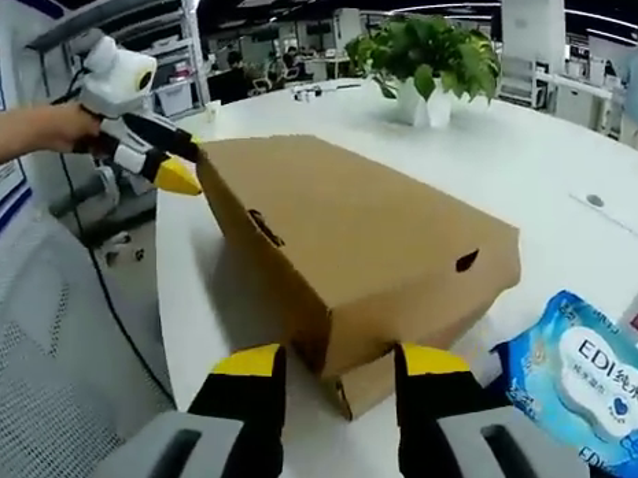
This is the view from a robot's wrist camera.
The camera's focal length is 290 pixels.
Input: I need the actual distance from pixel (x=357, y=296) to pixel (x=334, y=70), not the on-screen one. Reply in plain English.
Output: Around 6427 mm.
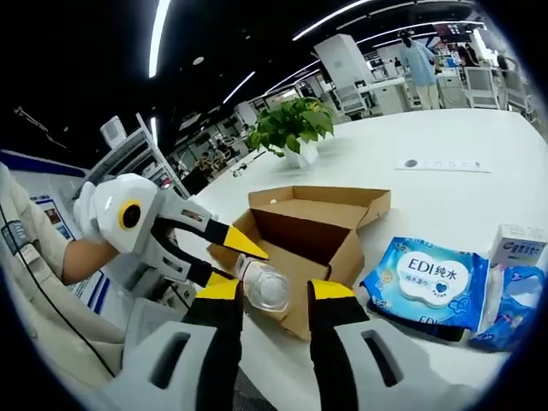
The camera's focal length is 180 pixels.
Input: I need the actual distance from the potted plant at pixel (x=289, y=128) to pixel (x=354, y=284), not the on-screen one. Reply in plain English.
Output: Around 577 mm.
